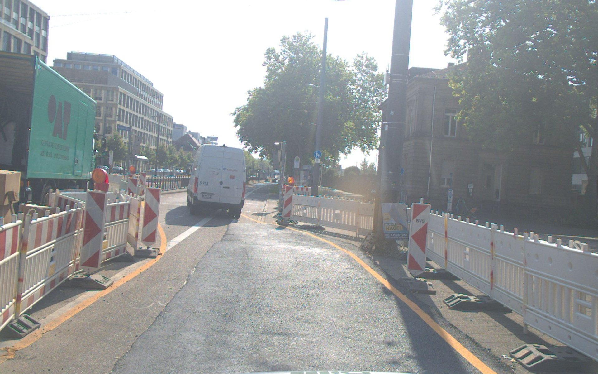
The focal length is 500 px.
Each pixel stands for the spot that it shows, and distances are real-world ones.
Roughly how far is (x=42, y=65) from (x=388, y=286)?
8.84 meters

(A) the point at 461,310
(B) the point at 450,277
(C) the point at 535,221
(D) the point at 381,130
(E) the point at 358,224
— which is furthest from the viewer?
(D) the point at 381,130

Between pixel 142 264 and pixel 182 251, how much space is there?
5.01 ft

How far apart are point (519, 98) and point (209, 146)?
19.8 meters

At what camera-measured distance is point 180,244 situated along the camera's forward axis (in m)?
11.8

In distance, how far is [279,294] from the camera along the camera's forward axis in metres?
6.86

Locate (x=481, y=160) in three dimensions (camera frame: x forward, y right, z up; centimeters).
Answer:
(4014, 1422, 175)

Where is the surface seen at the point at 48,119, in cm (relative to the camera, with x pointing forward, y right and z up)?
(1198, -608, 146)

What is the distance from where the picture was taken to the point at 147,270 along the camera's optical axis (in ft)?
29.9

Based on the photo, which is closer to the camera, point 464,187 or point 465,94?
point 465,94

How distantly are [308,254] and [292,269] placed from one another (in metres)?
1.49

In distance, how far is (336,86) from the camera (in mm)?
59634

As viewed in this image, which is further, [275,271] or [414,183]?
[414,183]

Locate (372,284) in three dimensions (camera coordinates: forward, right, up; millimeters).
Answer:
(7752, 1050, -1471)

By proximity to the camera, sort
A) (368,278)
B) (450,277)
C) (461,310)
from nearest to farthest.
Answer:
1. (461,310)
2. (368,278)
3. (450,277)

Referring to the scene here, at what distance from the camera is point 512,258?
6.46 metres

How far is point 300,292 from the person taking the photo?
7.01 m

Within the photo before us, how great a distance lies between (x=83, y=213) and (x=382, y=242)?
6786mm

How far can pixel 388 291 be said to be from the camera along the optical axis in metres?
7.71

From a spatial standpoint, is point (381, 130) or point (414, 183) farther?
point (381, 130)

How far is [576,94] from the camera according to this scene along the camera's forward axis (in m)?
30.9

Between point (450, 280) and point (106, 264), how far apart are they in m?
6.02

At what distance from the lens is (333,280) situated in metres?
7.73
